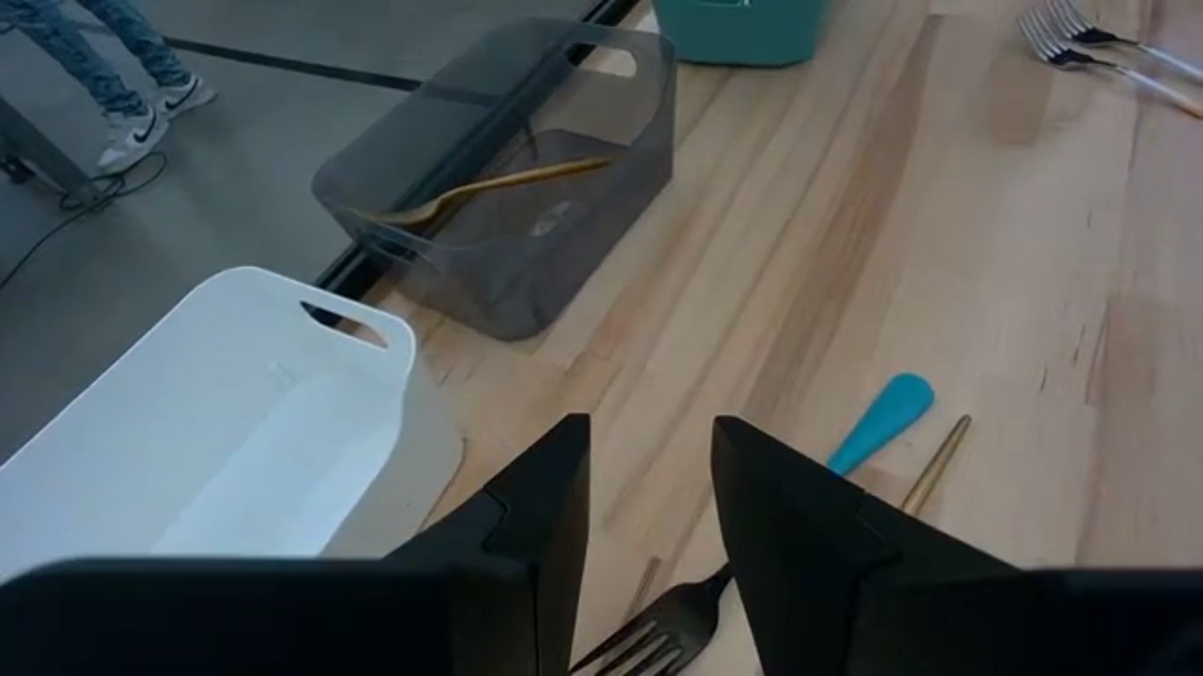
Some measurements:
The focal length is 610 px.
The grey bin at (515,111) is roughly 21.3 cm across.
Of the two, the grey bin at (515,111) and the gold utensil at (420,215), the one nearest the camera is the gold utensil.
Between the white bin at (260,442) and the blue handle, the one more in the foreground is the blue handle.
